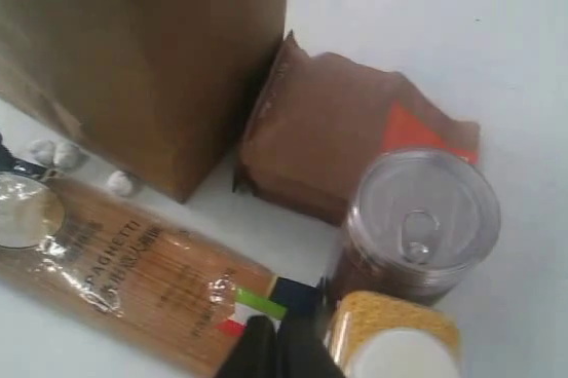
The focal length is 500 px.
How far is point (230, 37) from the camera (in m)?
0.306
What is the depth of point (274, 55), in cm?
38.9
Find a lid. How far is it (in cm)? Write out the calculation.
Location: (425, 211)
Edge pixels: (350, 211), (498, 211)
Size in pixels = 498 - 350 = 148 px
Real size ≈ 7.4 cm
Depth = focal length × real size / size in pixels = 500 × 7.4 / 148 = 25.0 cm
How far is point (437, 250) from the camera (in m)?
0.246
